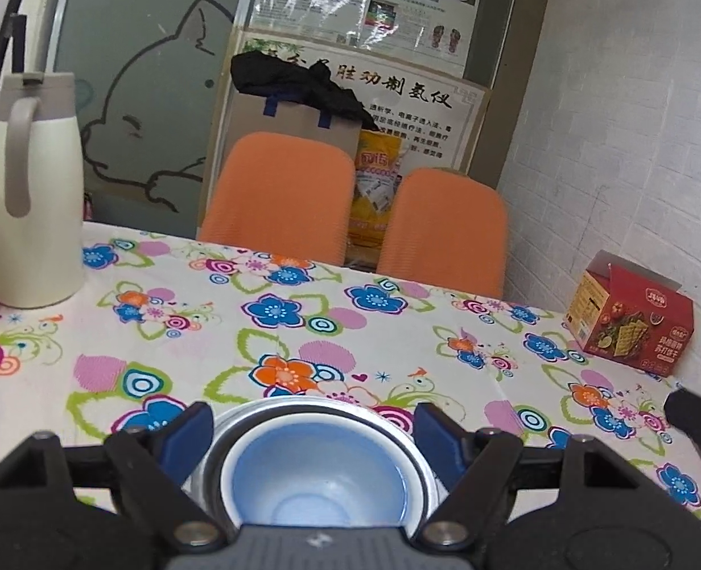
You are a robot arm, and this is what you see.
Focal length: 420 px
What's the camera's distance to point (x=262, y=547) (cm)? 5.3 cm from the camera.
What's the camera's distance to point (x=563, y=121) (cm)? 117.8 cm from the camera.
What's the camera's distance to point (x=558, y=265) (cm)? 113.8 cm from the camera.
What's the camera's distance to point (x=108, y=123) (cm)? 141.1 cm from the camera.
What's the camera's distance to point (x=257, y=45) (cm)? 133.0 cm from the camera.
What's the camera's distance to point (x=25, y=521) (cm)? 4.7 cm from the camera.
